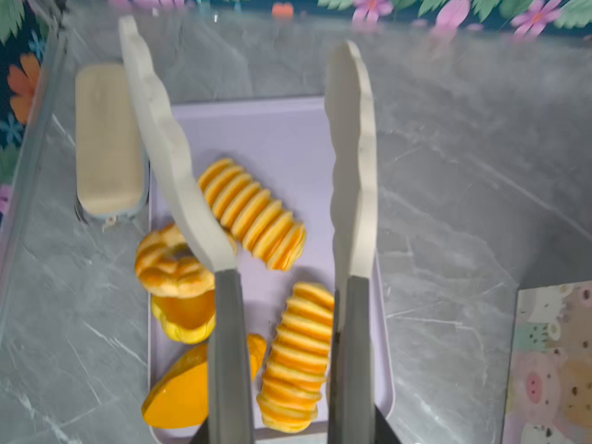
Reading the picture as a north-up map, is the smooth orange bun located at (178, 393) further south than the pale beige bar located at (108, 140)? yes
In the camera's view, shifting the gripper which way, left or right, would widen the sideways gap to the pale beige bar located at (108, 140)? right
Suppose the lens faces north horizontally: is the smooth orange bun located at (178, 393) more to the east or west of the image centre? west
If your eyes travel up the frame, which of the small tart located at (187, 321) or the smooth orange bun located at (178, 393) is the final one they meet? the small tart
